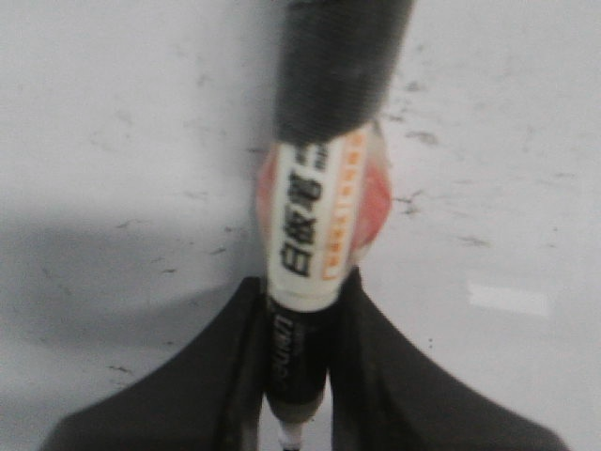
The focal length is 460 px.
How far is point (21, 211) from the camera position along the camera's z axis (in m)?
0.12

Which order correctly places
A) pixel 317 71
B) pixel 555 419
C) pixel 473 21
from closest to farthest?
pixel 317 71 → pixel 473 21 → pixel 555 419

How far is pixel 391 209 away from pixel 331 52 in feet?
0.17

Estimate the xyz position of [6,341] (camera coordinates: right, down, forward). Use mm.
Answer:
(-92, 43, 145)

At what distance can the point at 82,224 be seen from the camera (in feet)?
0.39

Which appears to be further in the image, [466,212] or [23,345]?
[23,345]

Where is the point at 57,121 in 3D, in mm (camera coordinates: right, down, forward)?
(-56, -19, 106)

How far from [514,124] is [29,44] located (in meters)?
0.10

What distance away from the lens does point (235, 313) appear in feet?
0.33

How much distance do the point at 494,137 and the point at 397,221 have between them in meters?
0.03

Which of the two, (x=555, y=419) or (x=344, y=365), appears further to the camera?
(x=555, y=419)

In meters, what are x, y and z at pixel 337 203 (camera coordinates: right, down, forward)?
(0.006, 0.000, 0.081)

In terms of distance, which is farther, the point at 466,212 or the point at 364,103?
the point at 466,212

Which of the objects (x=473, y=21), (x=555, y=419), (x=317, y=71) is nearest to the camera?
(x=317, y=71)

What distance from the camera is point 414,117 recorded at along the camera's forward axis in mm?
99

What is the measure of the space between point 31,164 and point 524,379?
0.14 meters

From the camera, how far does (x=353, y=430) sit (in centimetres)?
7.9

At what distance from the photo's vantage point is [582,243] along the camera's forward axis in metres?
0.11

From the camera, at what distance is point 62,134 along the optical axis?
108mm

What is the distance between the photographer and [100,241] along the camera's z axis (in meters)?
0.12

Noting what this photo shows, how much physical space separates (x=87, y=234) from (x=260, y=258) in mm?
46

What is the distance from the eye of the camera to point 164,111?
10.3cm

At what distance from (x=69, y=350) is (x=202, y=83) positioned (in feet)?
0.32
